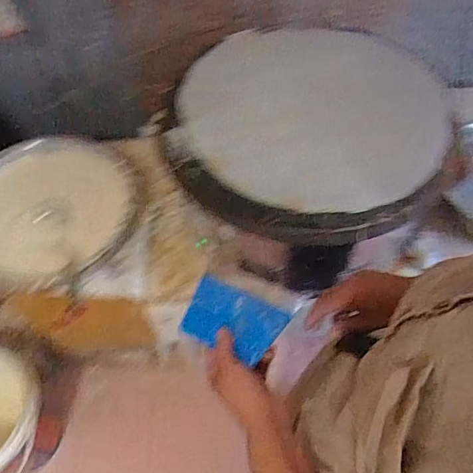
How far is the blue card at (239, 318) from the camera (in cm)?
55.6
